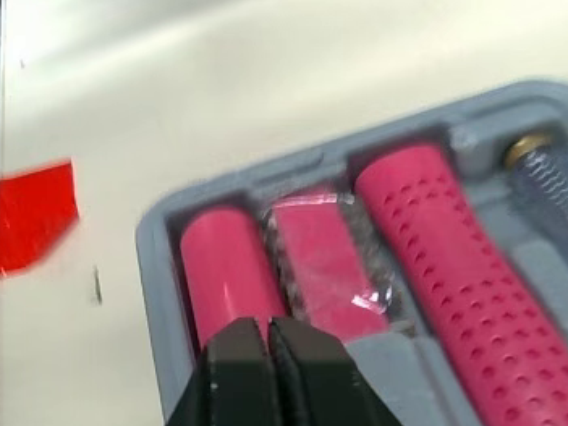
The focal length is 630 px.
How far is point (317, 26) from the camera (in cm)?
21.8
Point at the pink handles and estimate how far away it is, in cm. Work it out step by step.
Position in the image: (452, 315)
Edge pixels: (463, 385), (558, 331)
Size in pixels = √((558 - 463)² + (385 - 331)²) = 109 px
Physical size ≈ 2.1 cm
Distance = focal length · physical size / size in pixels = 630 · 2.1 / 109 = 12.1 cm
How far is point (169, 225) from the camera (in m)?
0.166
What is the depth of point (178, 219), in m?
0.166
